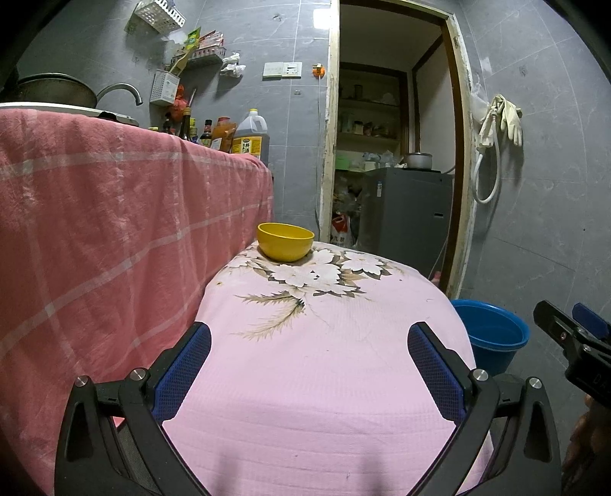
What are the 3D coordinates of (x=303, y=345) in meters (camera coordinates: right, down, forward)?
(-0.004, 0.104, 0.264)

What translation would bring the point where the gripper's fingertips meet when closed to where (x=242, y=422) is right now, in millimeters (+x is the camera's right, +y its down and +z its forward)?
(-53, 102, 24)

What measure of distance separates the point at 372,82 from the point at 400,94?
0.297m

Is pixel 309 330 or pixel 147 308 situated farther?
pixel 309 330

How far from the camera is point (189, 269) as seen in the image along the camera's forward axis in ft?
1.046

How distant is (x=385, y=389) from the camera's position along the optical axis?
19.8cm

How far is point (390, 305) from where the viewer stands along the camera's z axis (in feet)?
1.237

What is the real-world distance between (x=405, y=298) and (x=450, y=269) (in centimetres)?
84.4

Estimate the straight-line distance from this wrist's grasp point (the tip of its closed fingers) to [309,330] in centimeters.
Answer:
17.2

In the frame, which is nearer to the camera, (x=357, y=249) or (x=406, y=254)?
(x=406, y=254)

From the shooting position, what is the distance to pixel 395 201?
1270mm

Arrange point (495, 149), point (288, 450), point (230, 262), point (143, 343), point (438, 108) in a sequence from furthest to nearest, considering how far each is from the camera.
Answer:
point (438, 108) > point (495, 149) > point (230, 262) > point (143, 343) > point (288, 450)

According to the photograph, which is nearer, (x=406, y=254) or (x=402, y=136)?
(x=406, y=254)

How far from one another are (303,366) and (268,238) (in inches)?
12.75

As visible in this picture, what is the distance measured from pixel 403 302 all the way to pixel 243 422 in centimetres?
33.4

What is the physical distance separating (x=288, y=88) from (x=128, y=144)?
0.900m

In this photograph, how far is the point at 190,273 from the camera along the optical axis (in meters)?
0.323

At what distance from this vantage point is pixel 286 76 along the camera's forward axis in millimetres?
789

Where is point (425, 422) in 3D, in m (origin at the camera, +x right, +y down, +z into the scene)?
(0.107, 0.149, 0.152)

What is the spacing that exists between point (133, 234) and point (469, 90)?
1.395 m

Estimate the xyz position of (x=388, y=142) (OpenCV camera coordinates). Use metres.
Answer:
(0.792, -1.116, 1.990)

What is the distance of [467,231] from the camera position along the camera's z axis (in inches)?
37.09

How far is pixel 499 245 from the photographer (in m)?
0.812

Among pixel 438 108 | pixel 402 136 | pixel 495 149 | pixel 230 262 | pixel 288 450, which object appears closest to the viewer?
pixel 288 450

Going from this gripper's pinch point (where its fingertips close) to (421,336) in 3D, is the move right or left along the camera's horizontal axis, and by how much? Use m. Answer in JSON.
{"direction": "right", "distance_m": 0.053}

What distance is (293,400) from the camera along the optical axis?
0.184 m

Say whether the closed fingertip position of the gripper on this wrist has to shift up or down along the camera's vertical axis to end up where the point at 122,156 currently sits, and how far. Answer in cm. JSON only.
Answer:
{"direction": "up", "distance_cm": 12.8}
